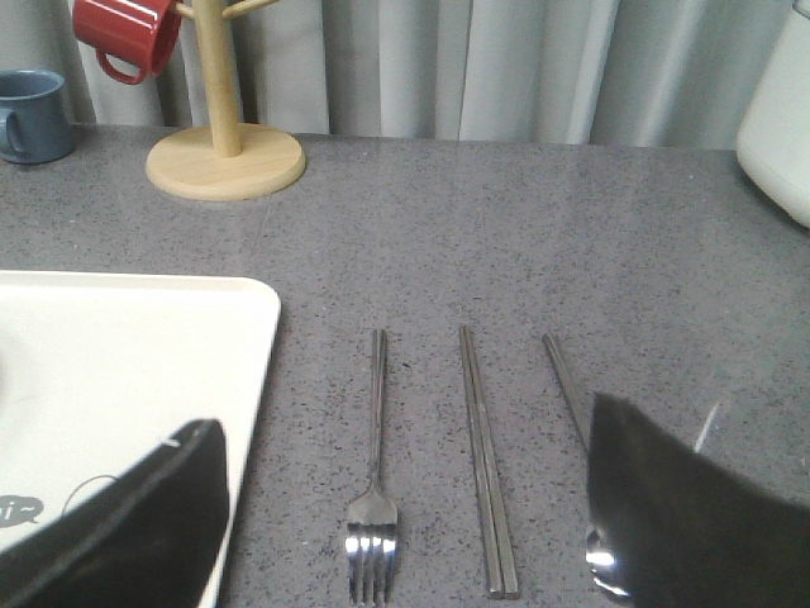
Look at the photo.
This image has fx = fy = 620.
The side-to-side move that centers the gripper on the fork near x=372, y=512 is 1.8 centimeters to the left.
In the wrist camera frame, the gripper points at the fork near x=372, y=512 by going down.
The approach depth from the fingertips to the fork near x=372, y=512 is about 15.1 centimeters.
